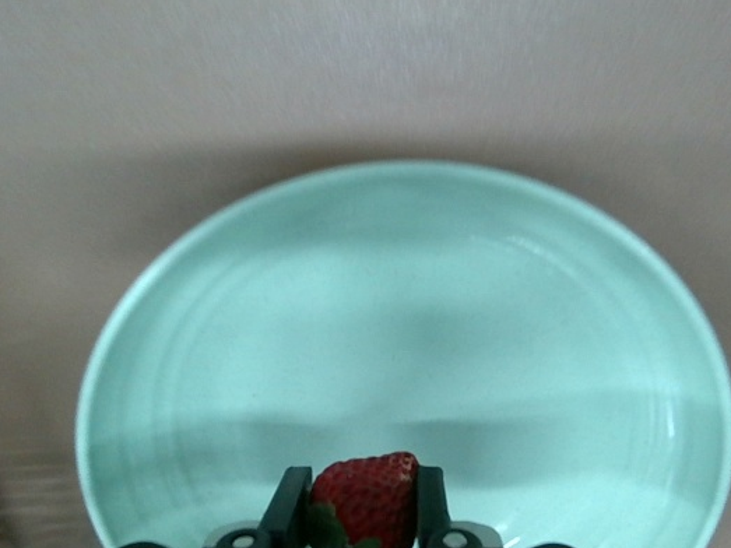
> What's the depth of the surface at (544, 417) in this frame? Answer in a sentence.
The distance from the camera to the surface at (544, 417) comes out to 17.6cm.
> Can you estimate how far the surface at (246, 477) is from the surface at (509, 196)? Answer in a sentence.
A string stretched from the surface at (509, 196) to the surface at (246, 477) would measure 13.2cm.
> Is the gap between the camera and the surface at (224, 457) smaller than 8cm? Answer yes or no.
No.
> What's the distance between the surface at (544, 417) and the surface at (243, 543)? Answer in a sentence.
The distance from the surface at (544, 417) to the surface at (243, 543) is 10.6cm.
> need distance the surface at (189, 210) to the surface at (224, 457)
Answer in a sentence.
The straight-line distance between the surface at (189, 210) and the surface at (224, 457) is 8.6cm.
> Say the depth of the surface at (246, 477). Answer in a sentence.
In this image, the depth of the surface at (246, 477) is roughly 19.0cm.
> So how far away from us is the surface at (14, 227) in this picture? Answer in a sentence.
The surface at (14, 227) lies at roughly 16.9cm from the camera.
